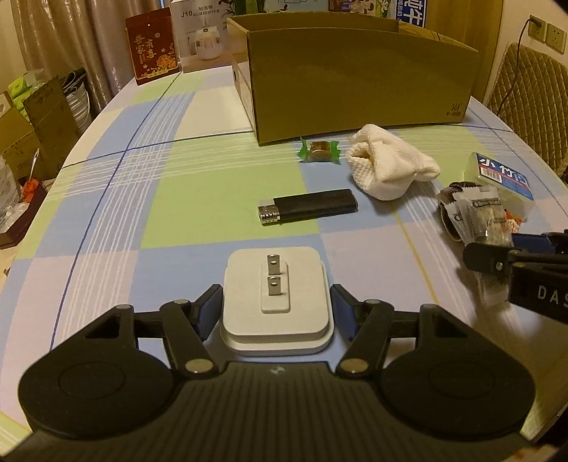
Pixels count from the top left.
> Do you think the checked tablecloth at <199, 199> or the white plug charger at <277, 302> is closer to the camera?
Closer: the white plug charger
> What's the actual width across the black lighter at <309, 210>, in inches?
Just about 0.9 in.
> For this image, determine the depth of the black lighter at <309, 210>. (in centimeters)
Approximately 21.1 cm.
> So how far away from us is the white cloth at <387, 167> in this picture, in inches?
Close to 7.3 in.
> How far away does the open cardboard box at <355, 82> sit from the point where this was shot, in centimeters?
That's 25.1 cm.
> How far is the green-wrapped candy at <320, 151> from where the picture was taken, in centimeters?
Looks like 26.0 cm.
